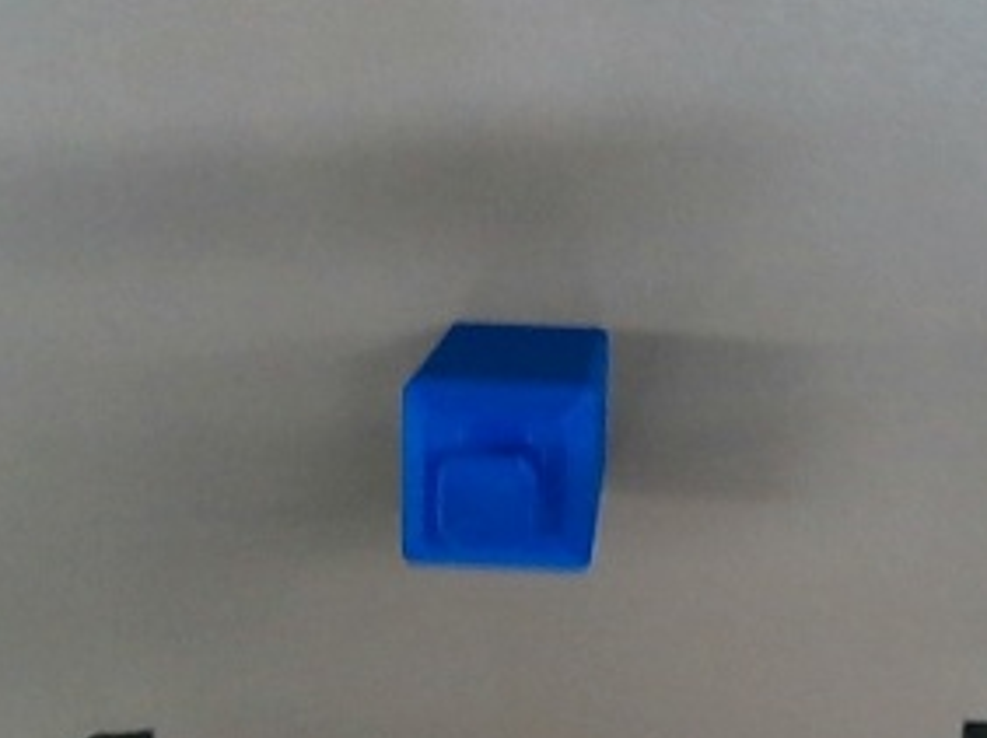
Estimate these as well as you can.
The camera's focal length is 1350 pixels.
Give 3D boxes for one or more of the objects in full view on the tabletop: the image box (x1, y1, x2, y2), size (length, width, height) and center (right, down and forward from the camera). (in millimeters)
blue cube: [402, 322, 609, 570], [47, 46, 76], [7, 15, 350] mm

